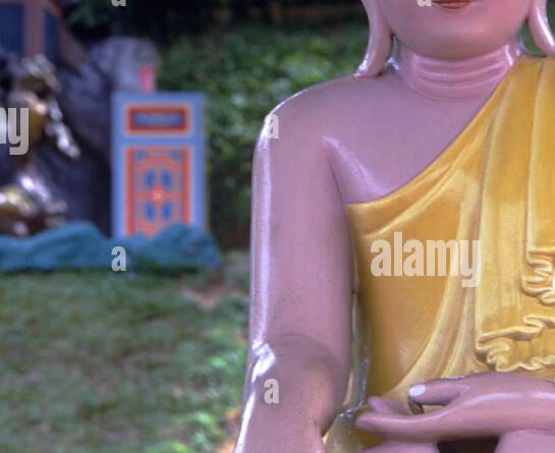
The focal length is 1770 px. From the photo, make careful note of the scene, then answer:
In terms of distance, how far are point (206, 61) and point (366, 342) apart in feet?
30.3

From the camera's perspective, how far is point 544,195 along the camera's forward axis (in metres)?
3.56

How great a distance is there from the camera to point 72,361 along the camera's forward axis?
8796mm

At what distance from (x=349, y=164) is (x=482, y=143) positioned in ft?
0.91

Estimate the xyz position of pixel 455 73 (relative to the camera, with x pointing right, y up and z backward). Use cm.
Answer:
(38, 32, -376)

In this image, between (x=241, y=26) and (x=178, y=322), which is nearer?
(x=178, y=322)

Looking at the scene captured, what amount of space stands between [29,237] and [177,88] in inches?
92.8

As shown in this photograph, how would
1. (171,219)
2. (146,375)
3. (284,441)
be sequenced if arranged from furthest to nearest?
(171,219), (146,375), (284,441)

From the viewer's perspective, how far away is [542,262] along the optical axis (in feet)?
11.5

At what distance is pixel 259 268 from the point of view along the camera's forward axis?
3635 mm

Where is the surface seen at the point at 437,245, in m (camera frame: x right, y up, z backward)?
(0.32, -0.04, -3.60)

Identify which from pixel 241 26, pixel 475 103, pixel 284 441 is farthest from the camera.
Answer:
pixel 241 26

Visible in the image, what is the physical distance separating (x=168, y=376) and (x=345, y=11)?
5.39m

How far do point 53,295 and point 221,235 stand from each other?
2.12 m

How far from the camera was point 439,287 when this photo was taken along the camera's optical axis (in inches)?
141

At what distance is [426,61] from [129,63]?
791 cm

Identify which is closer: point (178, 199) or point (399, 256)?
point (399, 256)

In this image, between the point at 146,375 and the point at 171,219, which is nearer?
the point at 146,375

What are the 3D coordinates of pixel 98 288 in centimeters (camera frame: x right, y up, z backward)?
(-96, -34, -964)

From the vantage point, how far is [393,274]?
11.9 ft

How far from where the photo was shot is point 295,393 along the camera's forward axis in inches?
130

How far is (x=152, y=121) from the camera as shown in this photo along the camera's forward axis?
35.3 ft

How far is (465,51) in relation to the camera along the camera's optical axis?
3.70 m
